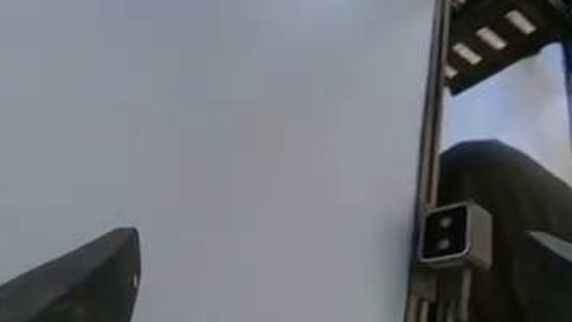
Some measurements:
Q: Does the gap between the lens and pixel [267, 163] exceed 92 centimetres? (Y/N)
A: N
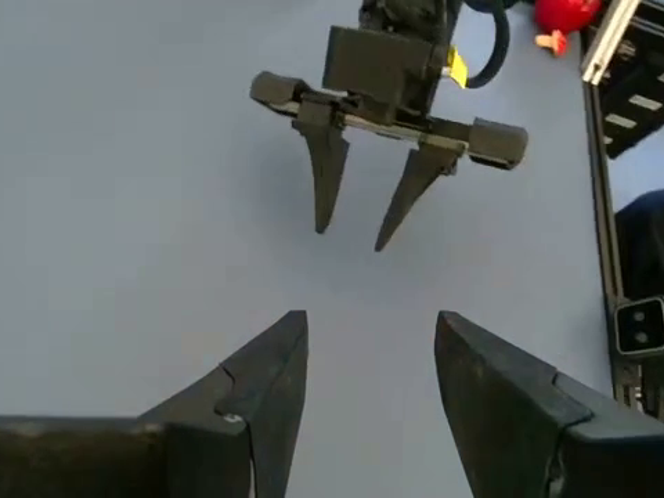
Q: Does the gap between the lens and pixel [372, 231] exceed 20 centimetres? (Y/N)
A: Y
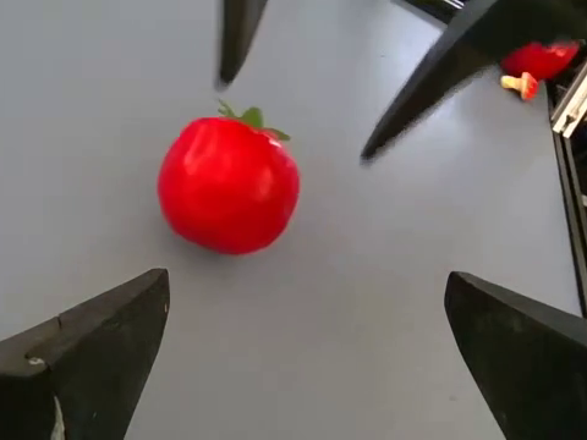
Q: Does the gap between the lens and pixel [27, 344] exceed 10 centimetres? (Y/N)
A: N
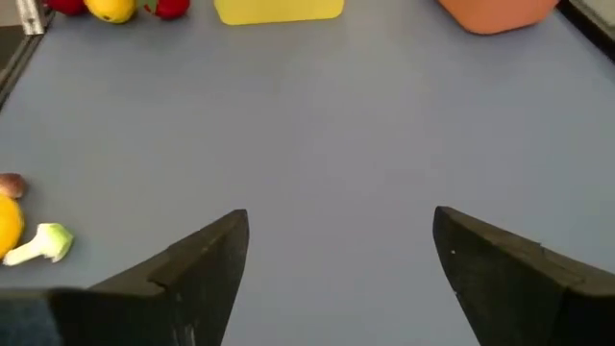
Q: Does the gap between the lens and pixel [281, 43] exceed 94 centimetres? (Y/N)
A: N
